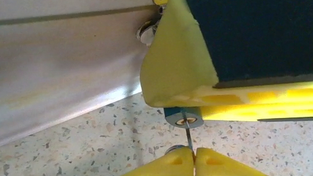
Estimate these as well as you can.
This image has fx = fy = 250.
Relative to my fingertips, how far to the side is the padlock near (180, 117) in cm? Left 0.6 centimetres
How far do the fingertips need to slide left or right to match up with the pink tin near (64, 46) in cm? Left 4.7 centimetres
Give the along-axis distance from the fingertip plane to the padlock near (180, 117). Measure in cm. 0.8 centimetres
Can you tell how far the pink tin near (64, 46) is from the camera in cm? 8.8 centimetres
